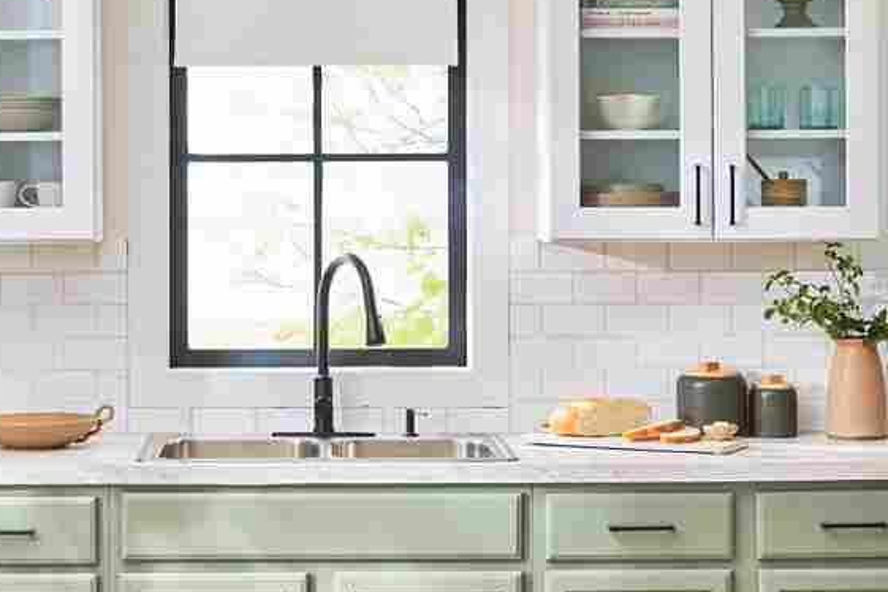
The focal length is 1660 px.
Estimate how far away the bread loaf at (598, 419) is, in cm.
399.8
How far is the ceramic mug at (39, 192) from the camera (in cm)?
399.2
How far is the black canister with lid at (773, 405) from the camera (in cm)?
409.0
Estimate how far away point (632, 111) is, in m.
4.020
